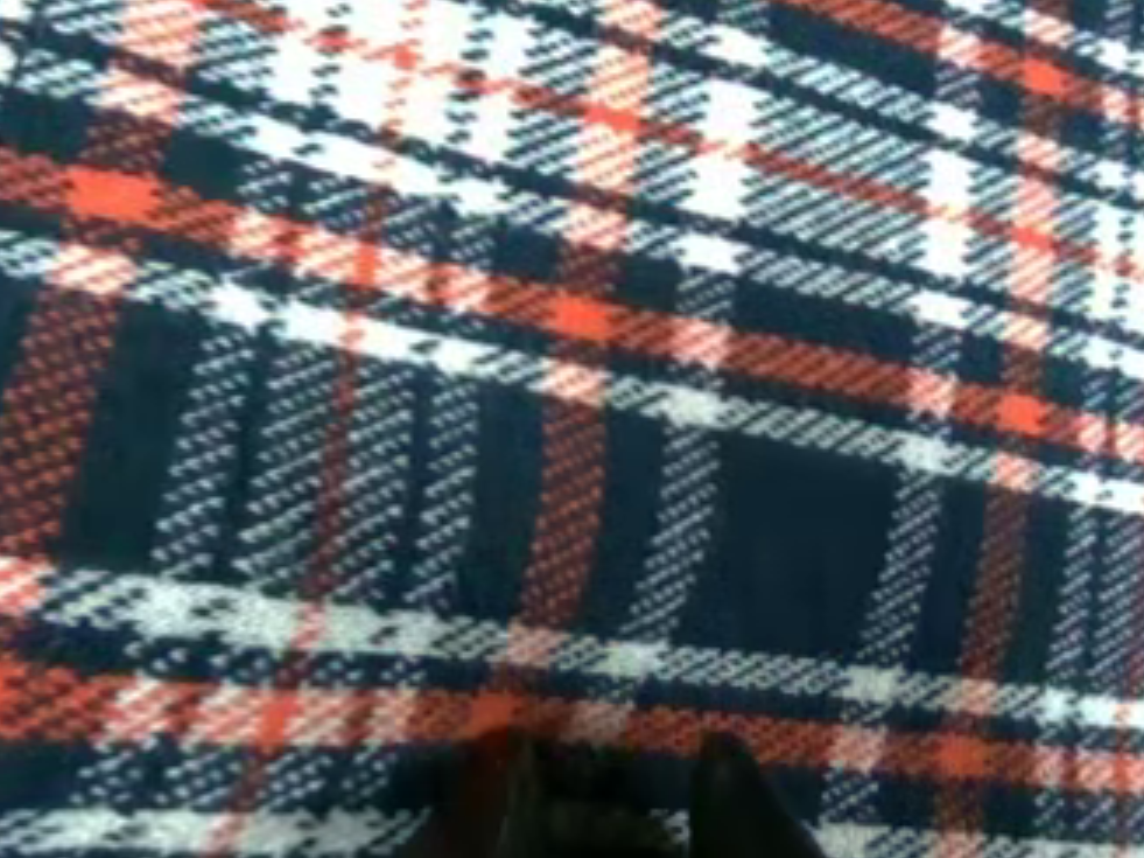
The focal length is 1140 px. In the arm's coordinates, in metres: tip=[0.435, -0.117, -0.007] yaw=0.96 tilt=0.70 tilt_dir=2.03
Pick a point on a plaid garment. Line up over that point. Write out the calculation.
Plaid garment: at (655, 278)
Where the gripper would land: (613, 788)
Error right in the picture ~ -0.022 m (measured parallel to the ground, though from here the point appears right of the landing spot)
Error up in the picture ~ 0.028 m
Picture right, in the arm's axes = (cos(yaw), sin(yaw)) = (cos(0.96), sin(0.96)) = (0.574, 0.819)
Picture up, in the arm's axes = (-sin(yaw), cos(yaw)) = (-0.819, 0.574)
Move = error right * picture right + error up * picture up = -0.022 * (0.574, 0.819) + 0.028 * (-0.819, 0.574) = (-0.036, -0.002) m
Goal = tip + move = (0.435, -0.117) + (-0.036, -0.002) = (0.399, -0.119) m
Length of the move = sqrt((-0.036)**2 + (-0.002)**2) = 0.036 m
Lined up already (within 0.02 m)? 0.036 >= 0.02, so no
